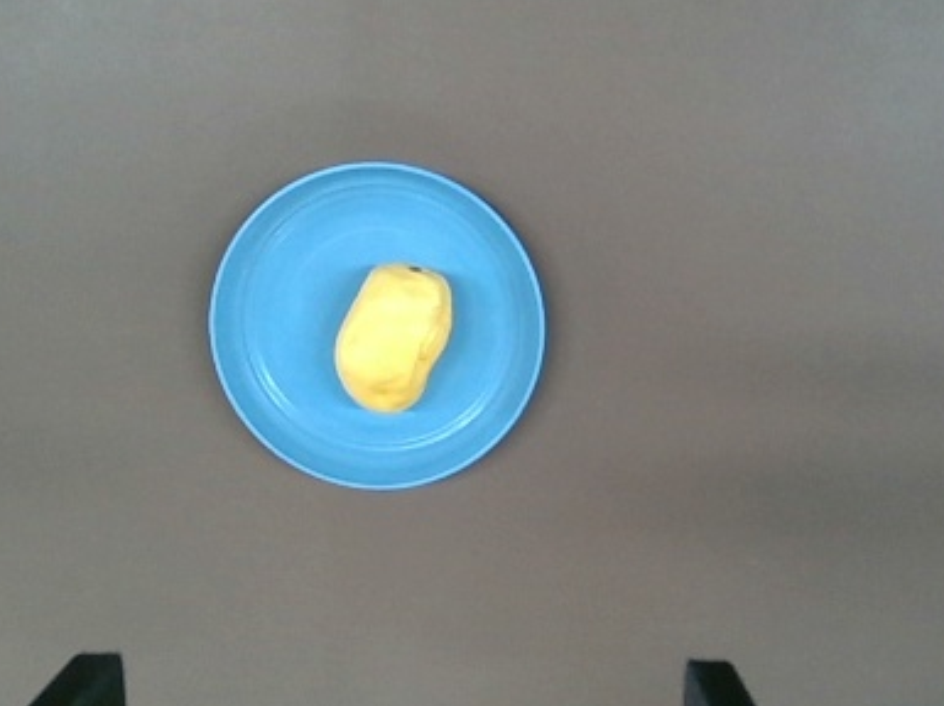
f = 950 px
**Which way to the yellow potato located at (391, 337) from the tool tip, left or right?**
left

**What is the light-blue plate located at (293, 268)'s position relative to the fingertips, in the tool frame? Give it in centimeters.**
left: 9.6, up: 5.2 and forward: 41.8

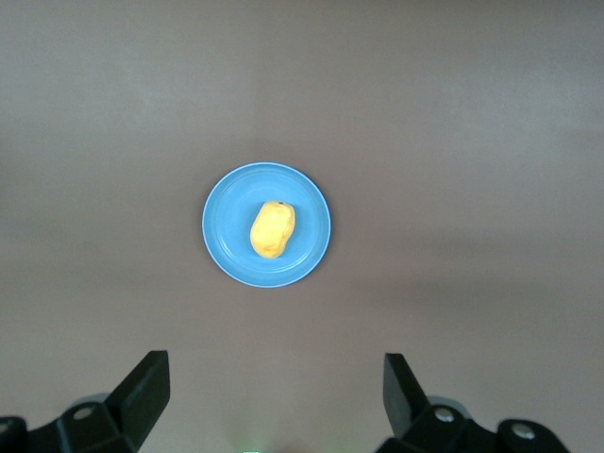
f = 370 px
**Which way to the light-blue plate located at (236, 200) from the tool tip, left or right?**
left

**What is the yellow potato located at (274, 226)'s position relative to the fingertips, in the tool frame? Give it in centimeters.**
left: 3.0, up: 1.9 and forward: 38.1

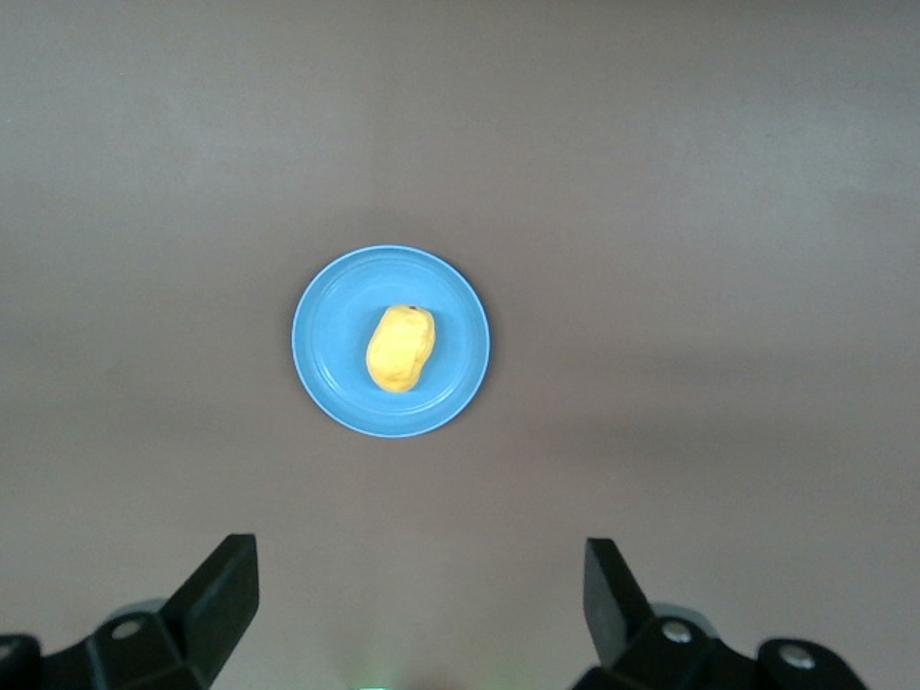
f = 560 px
**Which way to the yellow potato located at (400, 345) from the tool tip, left or right?**
left

**What is the light-blue plate located at (342, 305)'s position relative to the fingertips, in the tool frame? Give it in centimeters.**
left: 10.8, up: 5.5 and forward: 41.5

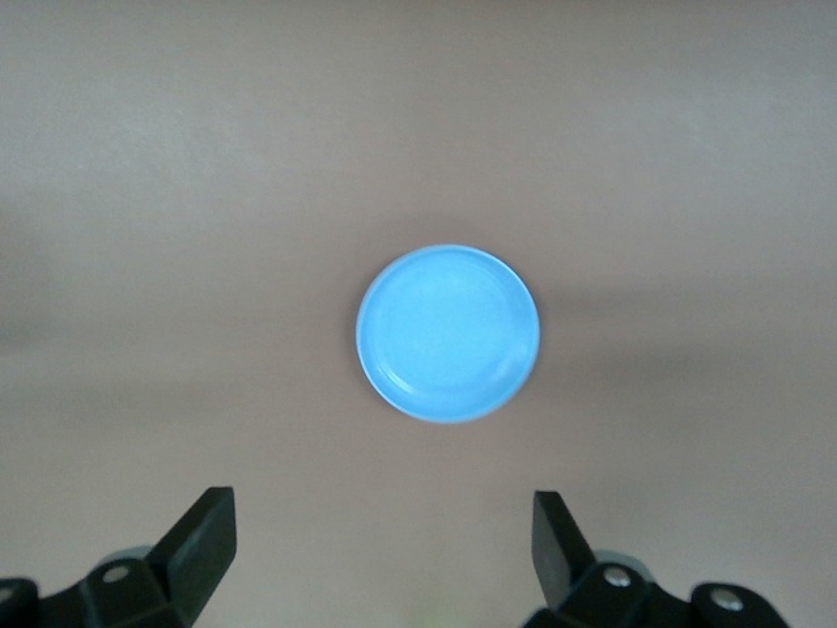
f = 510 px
**Which way to the light-blue plate located at (449, 327) from the tool tip, left or right?**
right

